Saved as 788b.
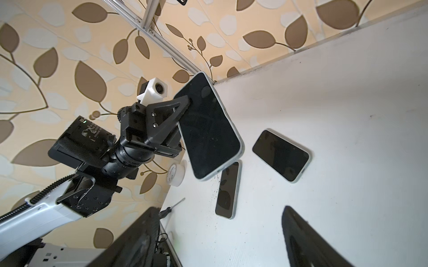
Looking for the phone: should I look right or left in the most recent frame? Right.
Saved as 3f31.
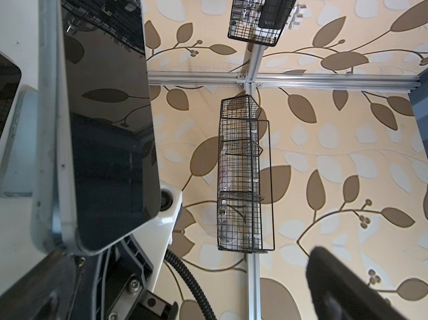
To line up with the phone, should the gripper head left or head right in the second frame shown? Left.
